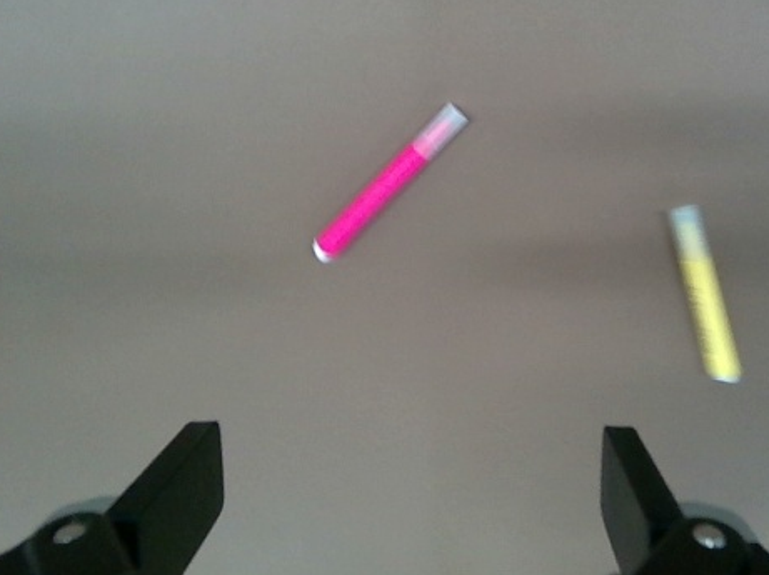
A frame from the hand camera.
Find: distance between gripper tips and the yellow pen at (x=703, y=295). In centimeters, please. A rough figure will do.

33

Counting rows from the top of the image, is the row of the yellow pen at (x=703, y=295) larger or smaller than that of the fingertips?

smaller

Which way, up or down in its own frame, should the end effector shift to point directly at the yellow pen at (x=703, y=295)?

down

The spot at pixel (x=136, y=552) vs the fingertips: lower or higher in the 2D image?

lower

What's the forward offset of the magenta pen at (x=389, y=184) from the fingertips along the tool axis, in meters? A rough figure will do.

0.26

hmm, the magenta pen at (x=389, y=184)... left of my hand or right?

left

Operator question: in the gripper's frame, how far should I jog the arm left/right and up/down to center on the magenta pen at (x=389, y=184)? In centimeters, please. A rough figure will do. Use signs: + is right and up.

-3, 4

